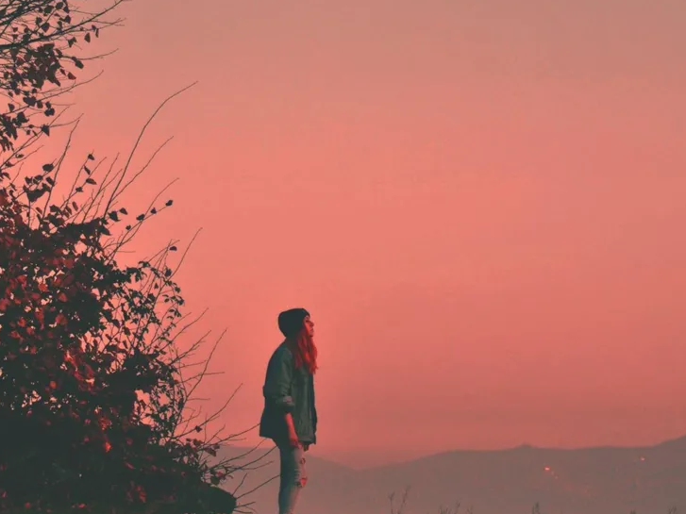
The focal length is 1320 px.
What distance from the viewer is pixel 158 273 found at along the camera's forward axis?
67.0 feet

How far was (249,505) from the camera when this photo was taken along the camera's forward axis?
70.2 feet

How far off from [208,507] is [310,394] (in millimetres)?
6882

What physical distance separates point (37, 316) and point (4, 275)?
731 mm

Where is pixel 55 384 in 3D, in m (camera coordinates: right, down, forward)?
(-4.01, 1.78, 18.29)

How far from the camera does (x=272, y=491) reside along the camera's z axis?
1832cm

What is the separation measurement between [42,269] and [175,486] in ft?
13.0

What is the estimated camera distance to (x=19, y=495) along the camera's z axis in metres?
18.7

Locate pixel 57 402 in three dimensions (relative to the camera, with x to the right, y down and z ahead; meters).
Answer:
(-4.12, 2.09, 18.89)

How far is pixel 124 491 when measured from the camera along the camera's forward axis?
19329mm

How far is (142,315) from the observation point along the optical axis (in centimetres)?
2018

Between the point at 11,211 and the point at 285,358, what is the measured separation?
6.22 metres

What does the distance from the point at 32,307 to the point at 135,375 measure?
2201 millimetres

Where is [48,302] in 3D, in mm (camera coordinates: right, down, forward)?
(-4204, 648, 18684)

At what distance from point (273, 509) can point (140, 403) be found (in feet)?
13.4

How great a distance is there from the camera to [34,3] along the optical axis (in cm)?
2096

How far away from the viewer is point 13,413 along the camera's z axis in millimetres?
18713

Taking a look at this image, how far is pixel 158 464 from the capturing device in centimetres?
1982
